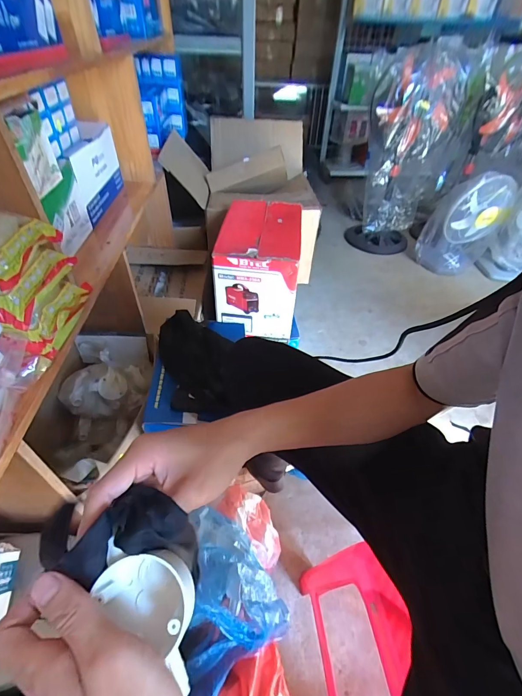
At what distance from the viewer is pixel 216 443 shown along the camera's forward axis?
0.897 ft

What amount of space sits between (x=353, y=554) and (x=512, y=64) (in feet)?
6.708

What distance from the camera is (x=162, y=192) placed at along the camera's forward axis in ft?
3.667

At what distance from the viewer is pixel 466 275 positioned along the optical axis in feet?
6.089

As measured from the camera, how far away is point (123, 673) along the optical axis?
0.172 m

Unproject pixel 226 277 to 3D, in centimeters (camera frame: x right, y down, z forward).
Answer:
(-9.4, -19.0, 89.3)

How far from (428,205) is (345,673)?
2322 mm

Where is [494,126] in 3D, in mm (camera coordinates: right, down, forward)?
(1149, -1087, 1664)

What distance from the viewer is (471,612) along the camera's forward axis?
1.108 feet

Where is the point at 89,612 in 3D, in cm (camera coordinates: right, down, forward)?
(-9.9, 15.4, 18.8)

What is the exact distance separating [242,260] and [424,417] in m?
0.600

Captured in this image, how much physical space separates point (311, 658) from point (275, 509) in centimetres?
33.6

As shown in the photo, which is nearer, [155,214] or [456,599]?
[456,599]

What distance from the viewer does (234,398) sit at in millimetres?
643

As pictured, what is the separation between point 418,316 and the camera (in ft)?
5.312

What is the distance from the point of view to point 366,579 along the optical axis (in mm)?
502

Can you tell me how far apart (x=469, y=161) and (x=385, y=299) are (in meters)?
1.028

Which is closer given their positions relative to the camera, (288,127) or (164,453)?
(164,453)

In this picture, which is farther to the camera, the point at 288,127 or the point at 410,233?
the point at 410,233

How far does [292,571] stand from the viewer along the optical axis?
0.864 meters

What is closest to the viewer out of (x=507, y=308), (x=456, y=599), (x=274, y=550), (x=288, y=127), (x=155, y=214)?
(x=507, y=308)

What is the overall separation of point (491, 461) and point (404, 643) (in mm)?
304

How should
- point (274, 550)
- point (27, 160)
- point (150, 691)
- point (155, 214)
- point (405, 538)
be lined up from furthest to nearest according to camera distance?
point (155, 214) → point (274, 550) → point (27, 160) → point (405, 538) → point (150, 691)
